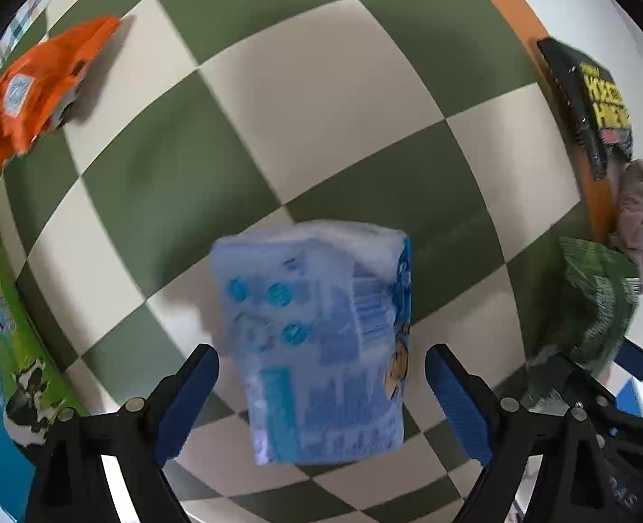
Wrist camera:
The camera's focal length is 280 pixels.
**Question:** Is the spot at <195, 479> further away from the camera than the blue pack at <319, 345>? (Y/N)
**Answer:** Y

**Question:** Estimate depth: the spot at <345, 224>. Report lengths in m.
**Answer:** approx. 0.098 m

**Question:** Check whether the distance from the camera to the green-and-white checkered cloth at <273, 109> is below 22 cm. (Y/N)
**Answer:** Y

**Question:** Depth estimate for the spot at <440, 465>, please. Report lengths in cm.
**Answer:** approx. 14.8 cm

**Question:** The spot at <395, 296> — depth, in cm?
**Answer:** approx. 9.4 cm

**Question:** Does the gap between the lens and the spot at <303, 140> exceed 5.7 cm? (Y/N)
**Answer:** Y

